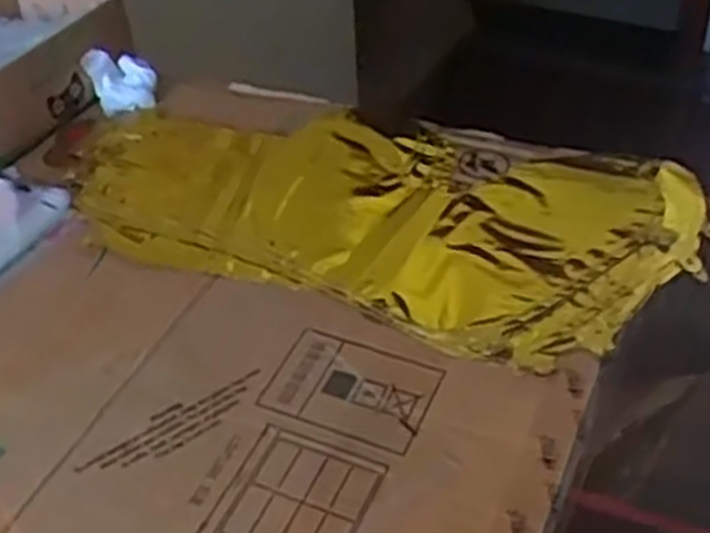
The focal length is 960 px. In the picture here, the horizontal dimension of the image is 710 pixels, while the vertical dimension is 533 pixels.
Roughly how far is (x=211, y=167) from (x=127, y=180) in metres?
0.07

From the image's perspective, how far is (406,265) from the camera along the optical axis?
2.220 feet

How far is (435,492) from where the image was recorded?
501 mm

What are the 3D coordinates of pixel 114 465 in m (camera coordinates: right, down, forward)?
(-0.129, 0.107, 0.516)

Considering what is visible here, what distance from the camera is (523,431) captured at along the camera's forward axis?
21.05 inches

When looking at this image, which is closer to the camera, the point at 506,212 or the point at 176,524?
the point at 176,524

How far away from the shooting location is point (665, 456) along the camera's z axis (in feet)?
2.81

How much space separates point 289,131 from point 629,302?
0.33m

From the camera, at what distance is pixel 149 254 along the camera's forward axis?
2.147 feet

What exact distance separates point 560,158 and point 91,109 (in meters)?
0.39

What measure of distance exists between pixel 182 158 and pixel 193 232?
0.11 metres

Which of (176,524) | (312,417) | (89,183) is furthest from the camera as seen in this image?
(89,183)

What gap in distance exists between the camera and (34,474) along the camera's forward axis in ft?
1.67

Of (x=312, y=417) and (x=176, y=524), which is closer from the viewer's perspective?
(x=176, y=524)

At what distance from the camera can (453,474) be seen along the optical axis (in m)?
0.51

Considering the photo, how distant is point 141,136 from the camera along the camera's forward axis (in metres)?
0.78

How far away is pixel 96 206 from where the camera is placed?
70.8cm

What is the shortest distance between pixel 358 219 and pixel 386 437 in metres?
0.22

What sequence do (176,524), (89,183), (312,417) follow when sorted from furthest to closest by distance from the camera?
(89,183)
(312,417)
(176,524)

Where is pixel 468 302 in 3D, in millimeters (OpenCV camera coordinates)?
(74, 23, 628)

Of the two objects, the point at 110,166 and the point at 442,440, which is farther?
the point at 110,166

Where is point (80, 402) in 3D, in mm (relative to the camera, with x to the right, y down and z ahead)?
(-157, 78, 549)

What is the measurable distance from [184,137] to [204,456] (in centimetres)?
33.8
